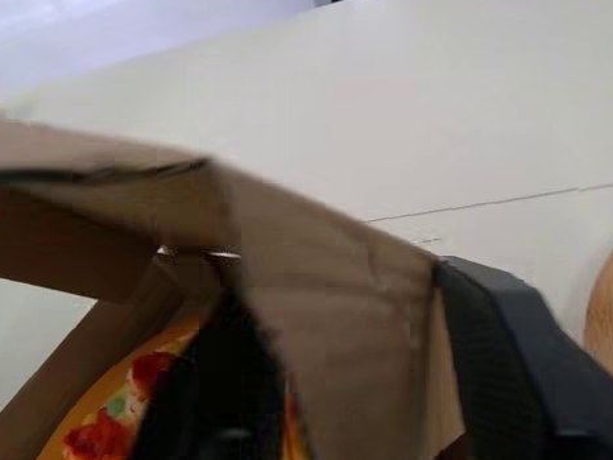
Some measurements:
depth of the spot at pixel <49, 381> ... 26.0cm.
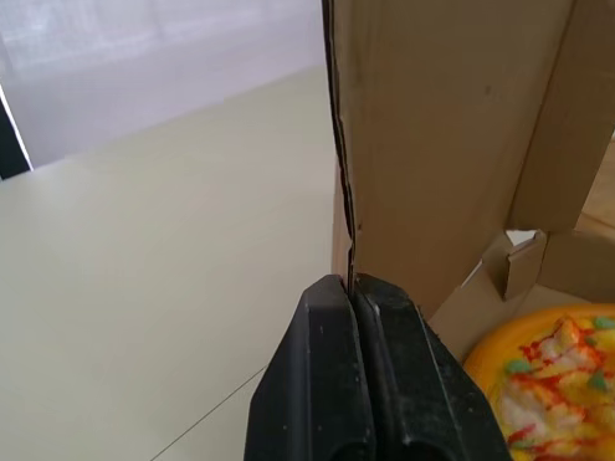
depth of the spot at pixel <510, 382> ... 22.0cm.
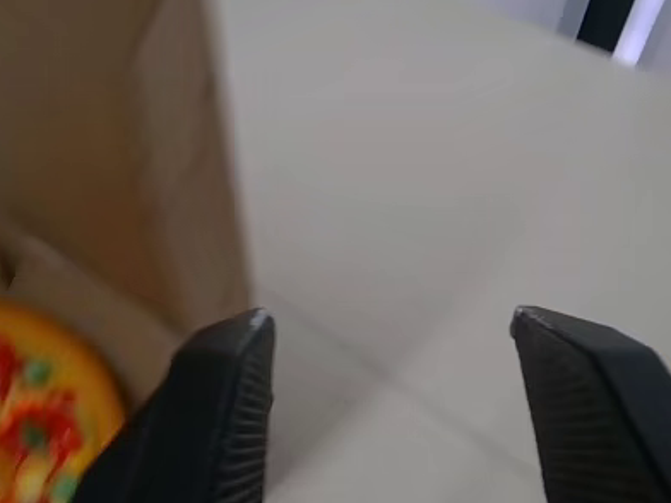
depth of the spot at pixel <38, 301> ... 30.4cm.
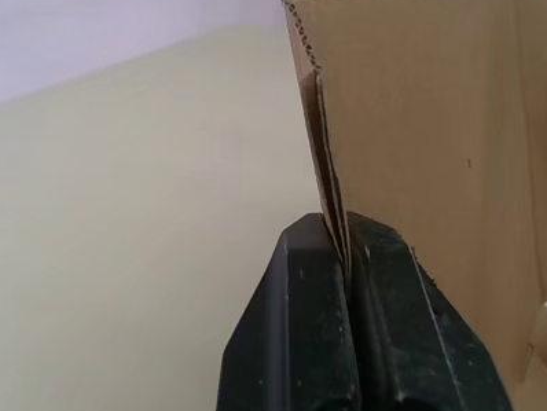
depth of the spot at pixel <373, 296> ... 6.8cm.
